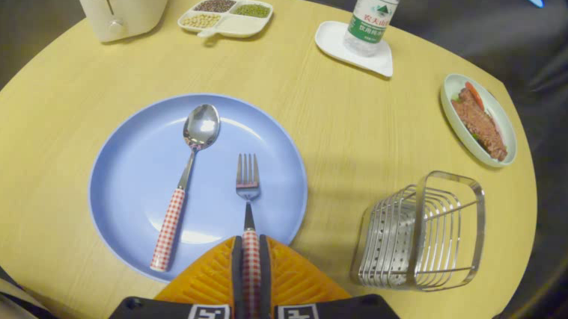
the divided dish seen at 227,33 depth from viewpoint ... 13.1 inches
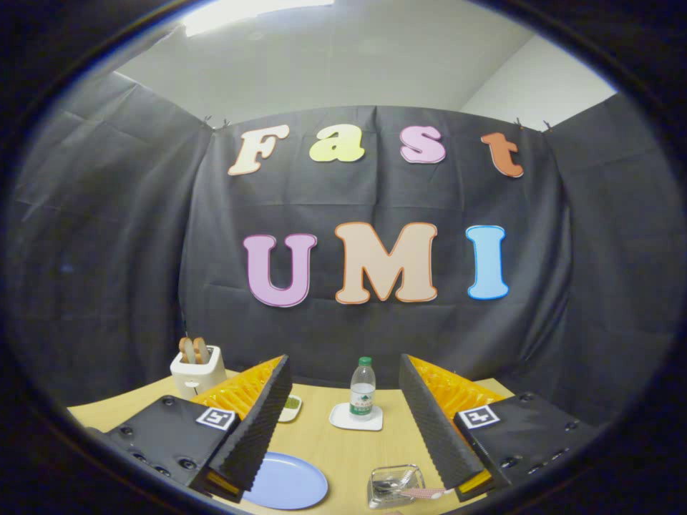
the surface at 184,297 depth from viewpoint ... 35.7 inches
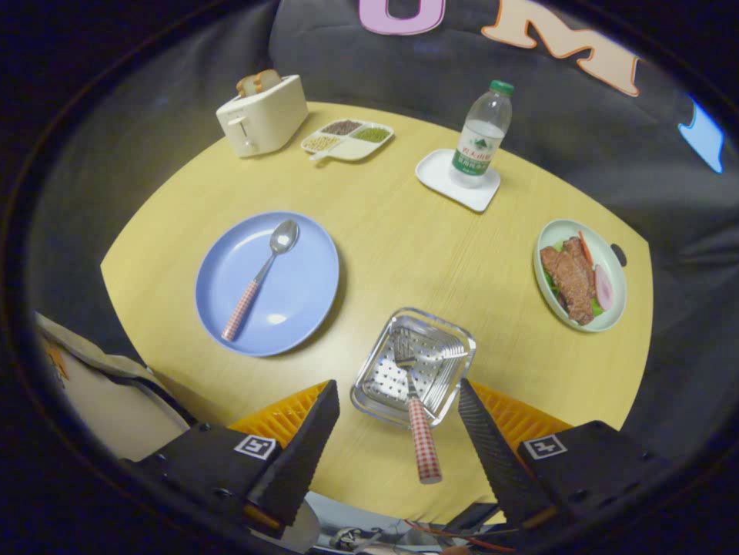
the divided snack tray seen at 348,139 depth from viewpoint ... 16.9 inches
